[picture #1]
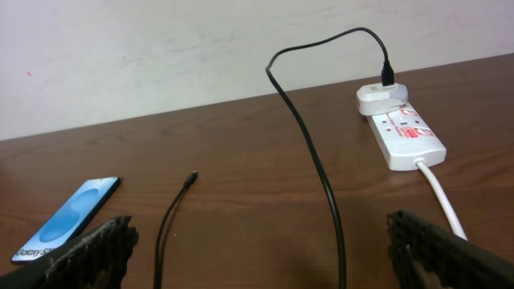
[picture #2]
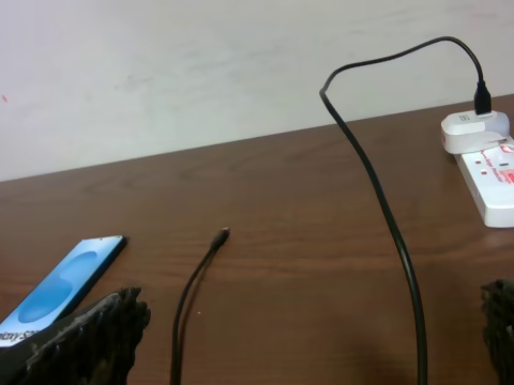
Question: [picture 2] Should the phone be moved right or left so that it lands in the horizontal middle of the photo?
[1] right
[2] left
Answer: 1

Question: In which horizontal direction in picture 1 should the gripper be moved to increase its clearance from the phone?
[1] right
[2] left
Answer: 1

